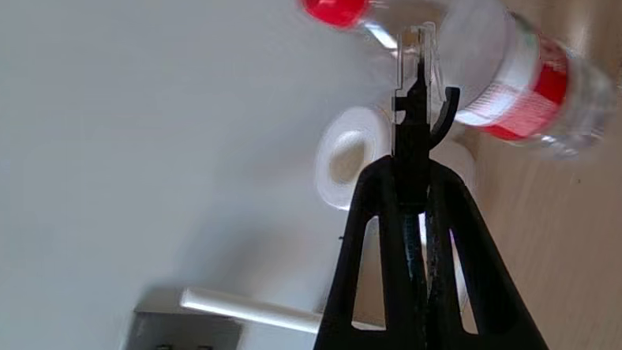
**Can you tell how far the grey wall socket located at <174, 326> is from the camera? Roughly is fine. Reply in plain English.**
I'd estimate 39 cm.

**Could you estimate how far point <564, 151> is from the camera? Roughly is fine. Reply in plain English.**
31 cm or so.

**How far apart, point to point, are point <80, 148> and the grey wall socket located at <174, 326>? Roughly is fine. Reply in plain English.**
14 cm

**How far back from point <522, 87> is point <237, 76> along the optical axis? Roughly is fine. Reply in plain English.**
Point <237, 76> is 14 cm farther back.

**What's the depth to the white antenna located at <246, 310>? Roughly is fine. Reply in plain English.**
Close to 37 cm.

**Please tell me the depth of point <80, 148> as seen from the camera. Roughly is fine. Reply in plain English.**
Depth: 35 cm.

